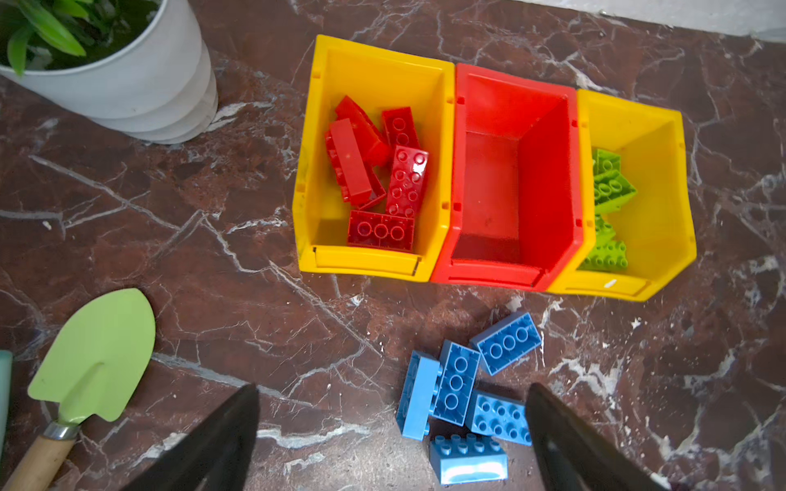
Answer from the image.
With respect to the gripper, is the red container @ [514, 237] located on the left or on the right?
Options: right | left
right
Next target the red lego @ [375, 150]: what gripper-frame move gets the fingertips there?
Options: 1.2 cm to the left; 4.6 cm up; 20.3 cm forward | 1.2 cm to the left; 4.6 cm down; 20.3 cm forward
1.2 cm to the left; 4.6 cm up; 20.3 cm forward
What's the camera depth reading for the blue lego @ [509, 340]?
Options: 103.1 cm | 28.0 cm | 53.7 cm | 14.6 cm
28.0 cm
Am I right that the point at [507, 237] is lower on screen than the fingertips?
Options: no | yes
no
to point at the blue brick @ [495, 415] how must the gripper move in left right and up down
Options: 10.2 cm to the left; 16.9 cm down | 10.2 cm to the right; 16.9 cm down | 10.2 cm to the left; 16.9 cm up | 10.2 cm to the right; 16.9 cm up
10.2 cm to the right; 16.9 cm down
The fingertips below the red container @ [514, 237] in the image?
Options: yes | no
yes
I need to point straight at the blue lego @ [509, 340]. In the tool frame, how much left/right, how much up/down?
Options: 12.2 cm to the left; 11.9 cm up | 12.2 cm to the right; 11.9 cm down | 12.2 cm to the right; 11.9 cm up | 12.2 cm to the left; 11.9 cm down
12.2 cm to the right; 11.9 cm down
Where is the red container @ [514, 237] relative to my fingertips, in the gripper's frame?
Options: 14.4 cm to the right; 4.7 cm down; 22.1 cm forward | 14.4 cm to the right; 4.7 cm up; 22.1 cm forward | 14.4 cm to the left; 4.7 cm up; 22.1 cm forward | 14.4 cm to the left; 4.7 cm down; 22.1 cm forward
14.4 cm to the right; 4.7 cm down; 22.1 cm forward
